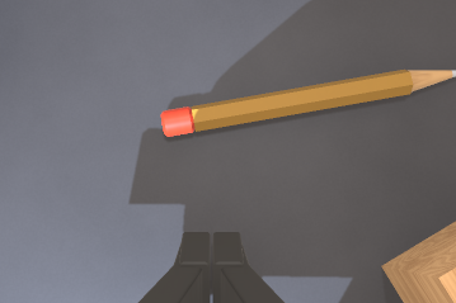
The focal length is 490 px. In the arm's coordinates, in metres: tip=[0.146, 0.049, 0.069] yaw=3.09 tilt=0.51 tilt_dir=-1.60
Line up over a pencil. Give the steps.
Pencil: pixel (300, 100)
Spot straight below the gripper: (211, 264)
Error right in the picture: about 0.030 m
Error up in the picture: about 0.056 m
Picture right, in the arm's axes = (cos(yaw), sin(yaw)) = (cos(3.09), sin(3.09)) = (-0.999, 0.052)
Picture up, in the arm's axes = (-sin(yaw), cos(yaw)) = (-0.052, -0.999)
Move = error right * picture right + error up * picture up = 0.030 * (-0.999, 0.052) + 0.056 * (-0.052, -0.999) = (-0.033, -0.054) m
Goal = tip + move = (0.146, 0.049) + (-0.033, -0.054) = (0.113, -0.005) m
Distance to move = sqrt((-0.033)^2 + (-0.054)^2) = 0.063 m
Already lined up (within 0.02 m)? 0.063 >= 0.02, so no
